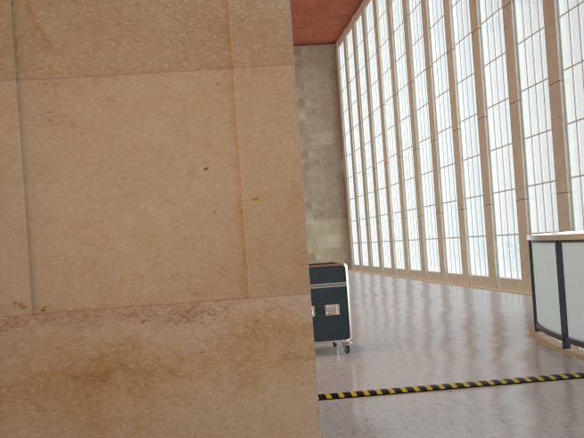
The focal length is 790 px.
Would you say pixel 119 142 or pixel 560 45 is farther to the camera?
pixel 560 45

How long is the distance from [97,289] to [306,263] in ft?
6.15

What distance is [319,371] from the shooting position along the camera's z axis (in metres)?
11.7

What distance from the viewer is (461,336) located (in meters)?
14.6

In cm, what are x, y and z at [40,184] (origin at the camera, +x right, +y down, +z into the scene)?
(-222, -31, 689)

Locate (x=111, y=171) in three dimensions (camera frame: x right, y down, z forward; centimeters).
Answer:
(-160, -42, 697)

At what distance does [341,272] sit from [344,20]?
45392mm

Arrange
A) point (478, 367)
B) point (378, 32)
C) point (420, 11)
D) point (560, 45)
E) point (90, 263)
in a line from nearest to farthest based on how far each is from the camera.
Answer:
1. point (90, 263)
2. point (478, 367)
3. point (560, 45)
4. point (420, 11)
5. point (378, 32)

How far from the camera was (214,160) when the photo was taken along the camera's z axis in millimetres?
7075

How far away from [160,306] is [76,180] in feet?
4.41

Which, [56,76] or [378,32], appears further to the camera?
[378,32]

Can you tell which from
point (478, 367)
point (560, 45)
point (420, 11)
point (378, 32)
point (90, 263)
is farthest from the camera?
point (378, 32)

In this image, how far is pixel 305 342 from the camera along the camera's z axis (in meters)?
7.07

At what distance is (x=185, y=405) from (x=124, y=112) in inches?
105

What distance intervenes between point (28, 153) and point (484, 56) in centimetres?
2747

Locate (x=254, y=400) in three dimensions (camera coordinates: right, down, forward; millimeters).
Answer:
(-335, 1618, 6995)

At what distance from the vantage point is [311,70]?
62110 mm

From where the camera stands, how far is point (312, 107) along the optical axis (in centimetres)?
6200

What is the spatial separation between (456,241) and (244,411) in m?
30.6

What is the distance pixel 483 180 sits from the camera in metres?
32.3

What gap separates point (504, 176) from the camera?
3048 cm

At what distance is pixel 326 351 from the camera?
1372cm

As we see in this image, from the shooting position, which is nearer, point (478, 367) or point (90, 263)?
point (90, 263)
